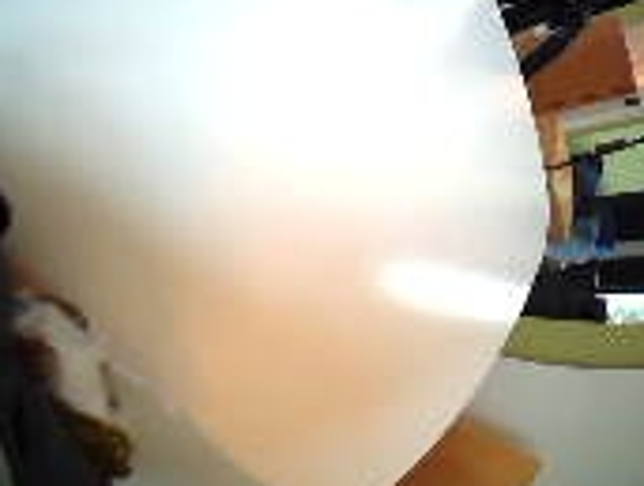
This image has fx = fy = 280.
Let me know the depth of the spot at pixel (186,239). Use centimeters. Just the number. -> 7.8
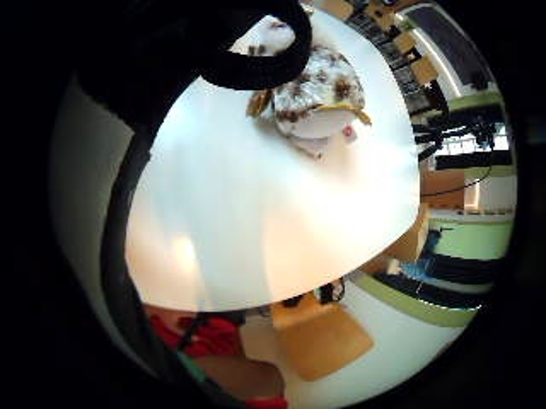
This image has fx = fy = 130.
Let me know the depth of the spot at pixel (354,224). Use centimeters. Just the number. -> 16.9
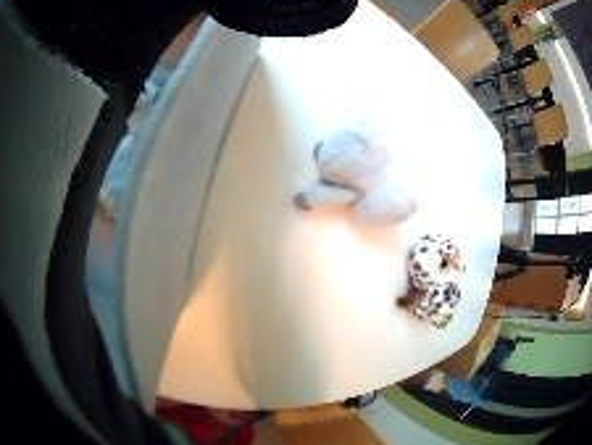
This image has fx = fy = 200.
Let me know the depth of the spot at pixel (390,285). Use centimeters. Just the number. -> 30.4
